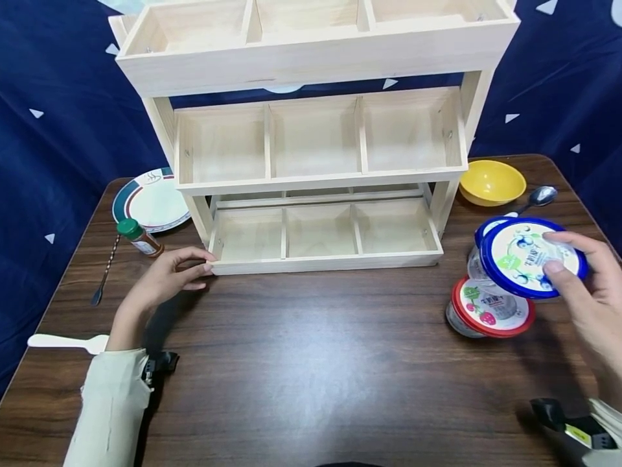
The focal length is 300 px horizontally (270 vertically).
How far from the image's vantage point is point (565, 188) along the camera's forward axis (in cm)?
63.8

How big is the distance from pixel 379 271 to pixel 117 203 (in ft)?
1.89

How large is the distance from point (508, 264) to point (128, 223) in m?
0.56

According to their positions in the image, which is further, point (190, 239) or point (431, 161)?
point (190, 239)

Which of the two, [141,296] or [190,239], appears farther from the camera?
[190,239]

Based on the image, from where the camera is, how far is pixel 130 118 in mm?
611

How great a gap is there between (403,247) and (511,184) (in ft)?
0.78

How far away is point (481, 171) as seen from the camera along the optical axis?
0.60 m

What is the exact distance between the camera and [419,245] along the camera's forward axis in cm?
57.5

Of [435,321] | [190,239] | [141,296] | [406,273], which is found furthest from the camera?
[190,239]

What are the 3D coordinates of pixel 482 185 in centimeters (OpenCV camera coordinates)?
(33.6, -10.3, 61.1)

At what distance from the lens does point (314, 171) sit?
0.46 m

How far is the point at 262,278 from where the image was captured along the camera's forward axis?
544 mm

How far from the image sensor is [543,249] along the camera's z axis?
13.40 inches

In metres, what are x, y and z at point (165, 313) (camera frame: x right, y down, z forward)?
(-0.252, 0.152, 0.517)

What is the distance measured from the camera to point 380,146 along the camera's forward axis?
461 mm

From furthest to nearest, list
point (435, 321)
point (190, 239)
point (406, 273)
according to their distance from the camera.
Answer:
point (190, 239), point (406, 273), point (435, 321)

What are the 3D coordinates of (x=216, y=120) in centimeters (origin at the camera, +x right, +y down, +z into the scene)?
(-14.7, -19.4, 46.8)

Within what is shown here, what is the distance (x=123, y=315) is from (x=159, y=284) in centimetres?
6.1

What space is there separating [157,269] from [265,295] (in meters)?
0.18

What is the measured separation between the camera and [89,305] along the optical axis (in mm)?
535

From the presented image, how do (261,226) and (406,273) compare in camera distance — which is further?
(261,226)

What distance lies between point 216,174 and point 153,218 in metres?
0.27
